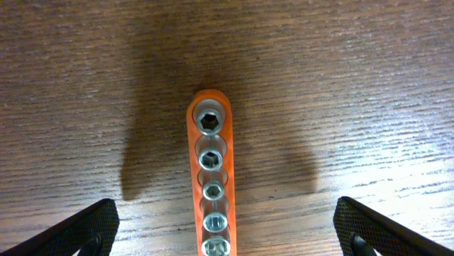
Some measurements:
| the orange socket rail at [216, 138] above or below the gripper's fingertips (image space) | above |
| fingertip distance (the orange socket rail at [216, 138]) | 1.3 inches |
